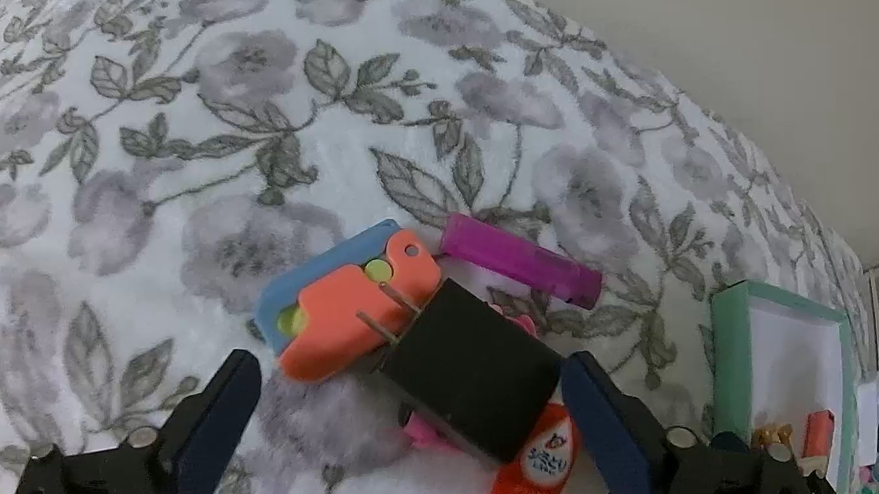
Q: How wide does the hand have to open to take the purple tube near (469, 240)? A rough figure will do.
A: 2 centimetres
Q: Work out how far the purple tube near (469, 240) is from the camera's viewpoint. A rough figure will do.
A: 17 centimetres
